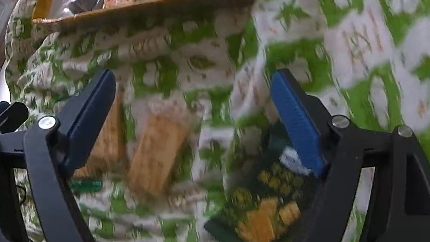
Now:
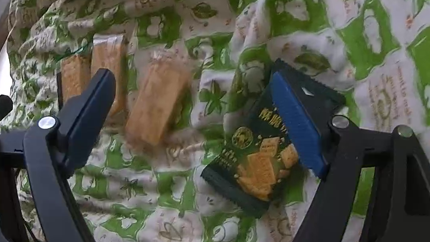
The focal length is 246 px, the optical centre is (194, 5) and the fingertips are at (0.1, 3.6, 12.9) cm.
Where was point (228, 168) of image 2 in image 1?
[229, 223]
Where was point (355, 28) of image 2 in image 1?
[360, 91]
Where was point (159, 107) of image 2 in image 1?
[159, 161]
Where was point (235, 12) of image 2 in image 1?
[234, 64]
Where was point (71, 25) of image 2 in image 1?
[65, 66]
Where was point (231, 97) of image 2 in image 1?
[230, 160]
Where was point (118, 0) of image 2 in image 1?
[112, 43]
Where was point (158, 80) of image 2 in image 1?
[157, 135]
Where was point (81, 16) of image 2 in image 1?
[76, 55]
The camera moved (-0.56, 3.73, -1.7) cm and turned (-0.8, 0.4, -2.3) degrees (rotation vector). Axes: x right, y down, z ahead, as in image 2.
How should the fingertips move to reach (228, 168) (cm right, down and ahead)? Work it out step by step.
In image 1: (229, 223)
Lens distortion: too large to triangulate
Estimated depth ≈ 13.0 cm
Right of the camera ≈ 2.2 cm
Down from the camera ≈ 10.3 cm
From the fingertips = (right, down, depth) − fingertips = (2.2, 10.3, 13.0) − (0.1, 3.6, 12.9) = (2.1, 6.7, 0.1) cm
Between the fingers? no
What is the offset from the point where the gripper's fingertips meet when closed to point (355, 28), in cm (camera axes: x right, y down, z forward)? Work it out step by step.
In image 1: (360, 91)
Lens distortion: too large to triangulate
Estimated depth ≈ 13.3 cm
Right of the camera ≈ 10.4 cm
Down from the camera ≈ 1.5 cm
From the fingertips = (right, down, depth) − fingertips = (10.4, 1.5, 13.3) − (0.1, 3.6, 12.9) = (10.3, -2.1, 0.4) cm
Between the fingers? no
